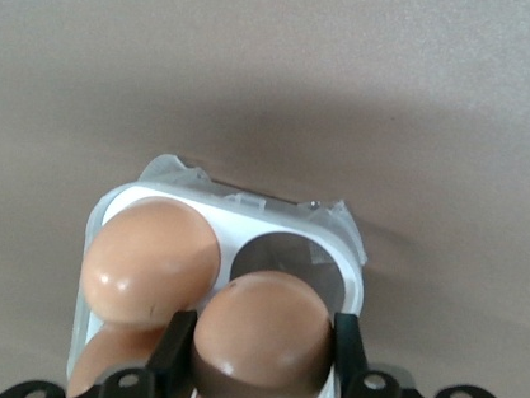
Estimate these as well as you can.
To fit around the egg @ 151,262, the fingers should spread 4.3 centimetres.
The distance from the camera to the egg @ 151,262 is 14.7 centimetres.
